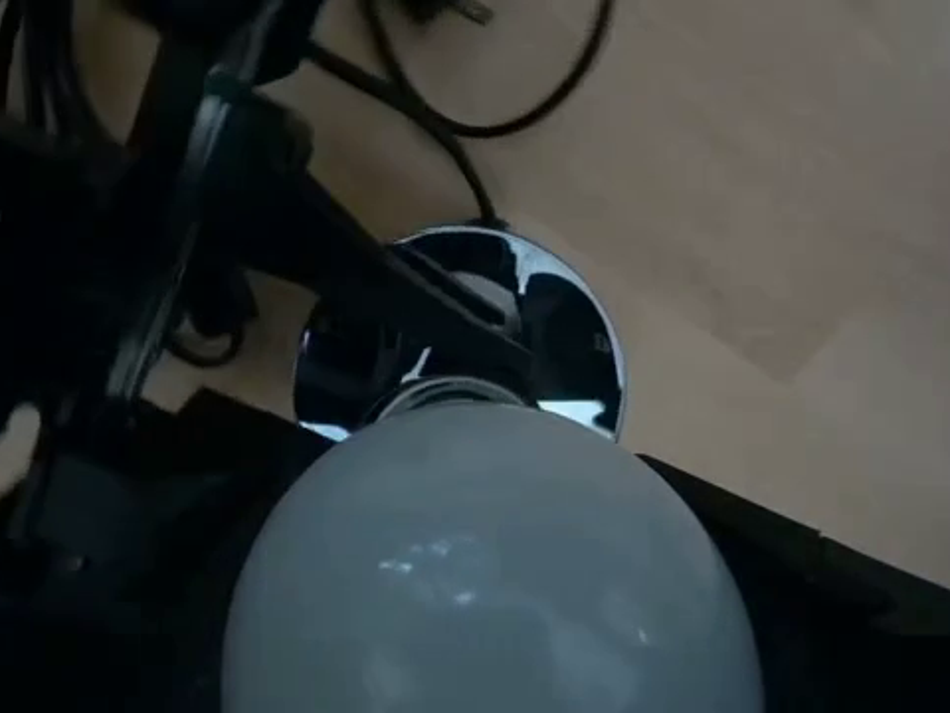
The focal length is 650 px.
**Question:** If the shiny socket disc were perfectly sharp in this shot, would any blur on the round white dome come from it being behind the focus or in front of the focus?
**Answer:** in front of the focus

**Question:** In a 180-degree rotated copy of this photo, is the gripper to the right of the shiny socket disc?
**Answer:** yes

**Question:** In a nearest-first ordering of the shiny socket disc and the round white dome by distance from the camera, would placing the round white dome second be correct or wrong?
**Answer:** wrong

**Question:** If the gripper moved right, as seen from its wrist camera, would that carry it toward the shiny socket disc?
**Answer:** yes

